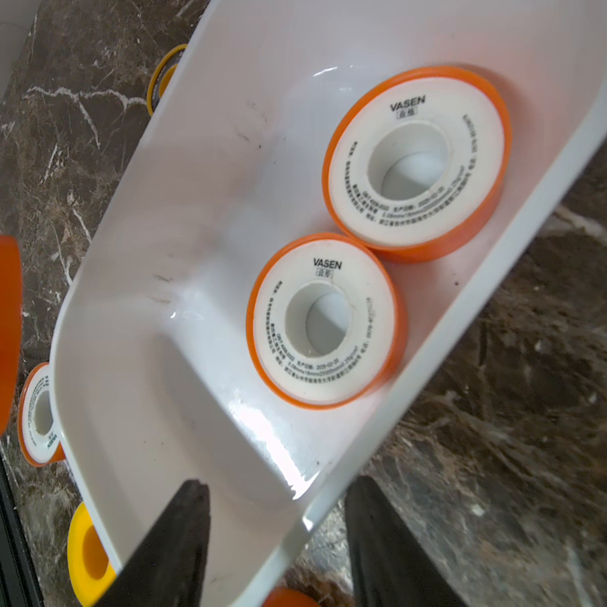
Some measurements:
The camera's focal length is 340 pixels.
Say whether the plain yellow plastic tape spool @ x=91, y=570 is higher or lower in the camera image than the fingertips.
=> In the camera image, the plain yellow plastic tape spool @ x=91, y=570 appears lower than the fingertips.
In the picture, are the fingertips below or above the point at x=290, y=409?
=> The fingertips appear below the point at x=290, y=409 in the picture.
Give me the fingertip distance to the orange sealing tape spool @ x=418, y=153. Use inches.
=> The orange sealing tape spool @ x=418, y=153 is 5.5 in away.
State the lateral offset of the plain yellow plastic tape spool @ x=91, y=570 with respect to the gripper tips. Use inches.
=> Close to 4.5 in left.
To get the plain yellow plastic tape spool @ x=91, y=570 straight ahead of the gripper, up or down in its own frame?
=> For pointing at the plain yellow plastic tape spool @ x=91, y=570, the required vertical shift in the tool frame is down.
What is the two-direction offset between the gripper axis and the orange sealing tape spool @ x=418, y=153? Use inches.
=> The alignment correction needed for the orange sealing tape spool @ x=418, y=153 in the gripper's own frame is 2.4 in right and 3.0 in up.
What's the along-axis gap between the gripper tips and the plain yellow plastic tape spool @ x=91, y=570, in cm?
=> Estimated 5.5 cm.
